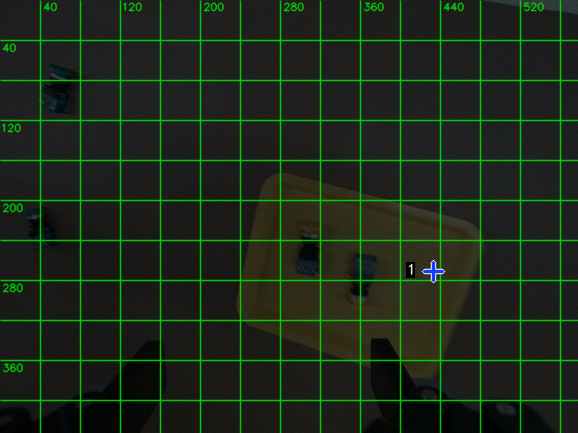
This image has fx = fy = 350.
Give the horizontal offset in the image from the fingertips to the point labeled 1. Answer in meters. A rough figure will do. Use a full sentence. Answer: To line the gripper up with the point labeled 1, it needs to move 0.23 m right.
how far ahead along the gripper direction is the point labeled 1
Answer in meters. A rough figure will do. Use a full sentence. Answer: Moving straight along its axis, the tool tip reaches the level of the point labeled 1 after 0.36 m.
